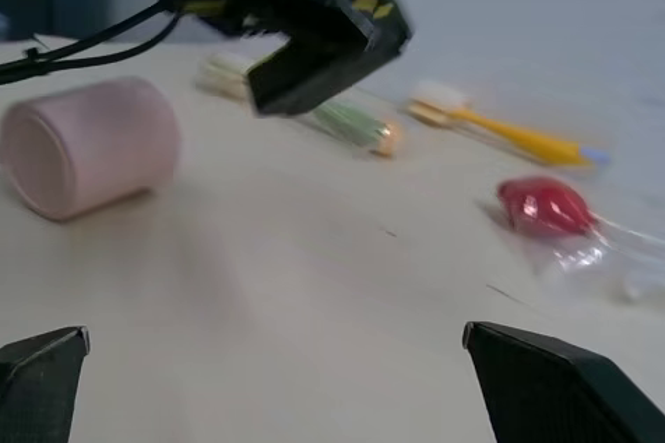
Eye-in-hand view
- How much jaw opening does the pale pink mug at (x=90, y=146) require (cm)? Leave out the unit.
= 7.3
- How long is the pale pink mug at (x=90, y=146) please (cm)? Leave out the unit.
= 12.1
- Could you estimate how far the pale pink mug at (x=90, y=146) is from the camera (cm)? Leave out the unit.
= 33.8
